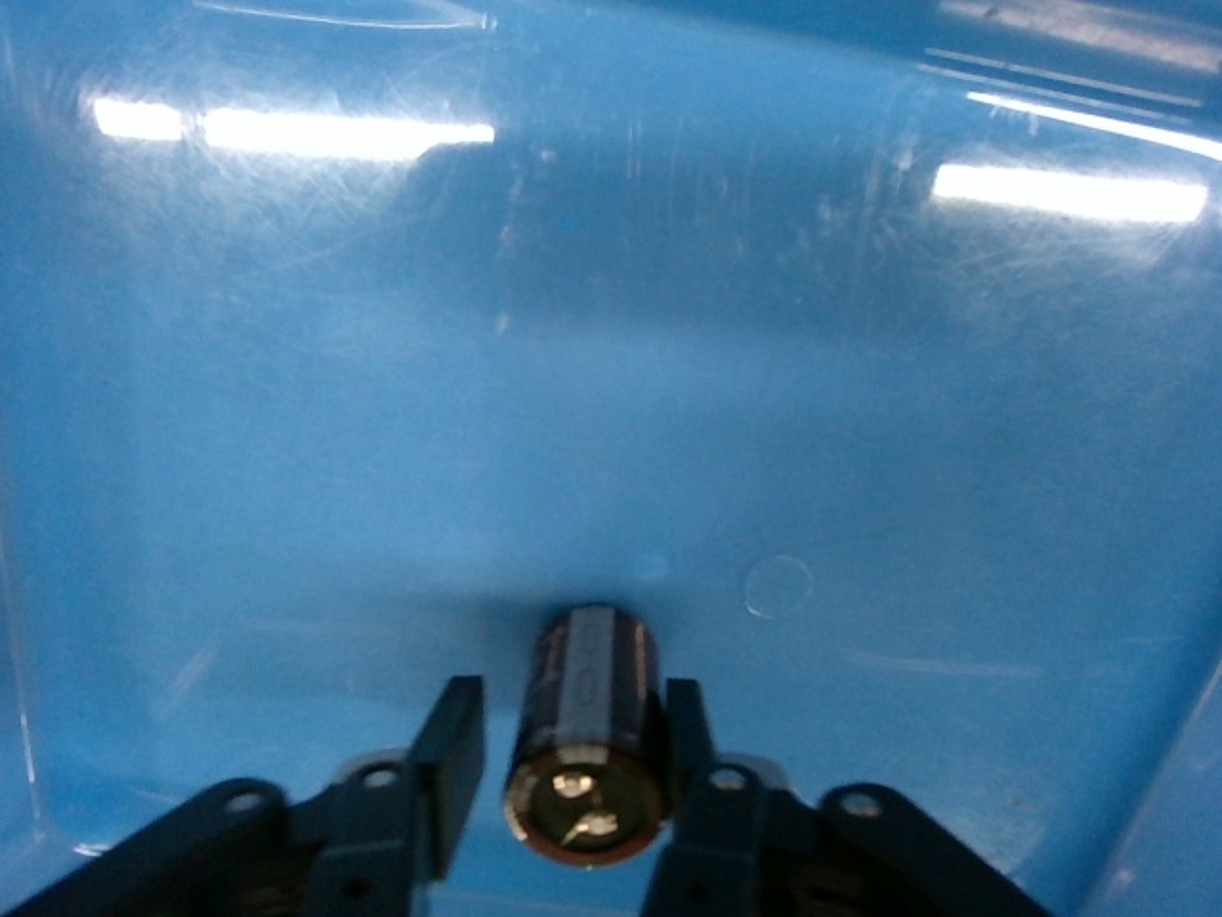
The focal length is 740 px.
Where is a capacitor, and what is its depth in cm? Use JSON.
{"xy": [587, 772], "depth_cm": 12.7}
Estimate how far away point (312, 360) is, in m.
0.15
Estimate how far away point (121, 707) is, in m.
0.18
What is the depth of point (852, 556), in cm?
16.8
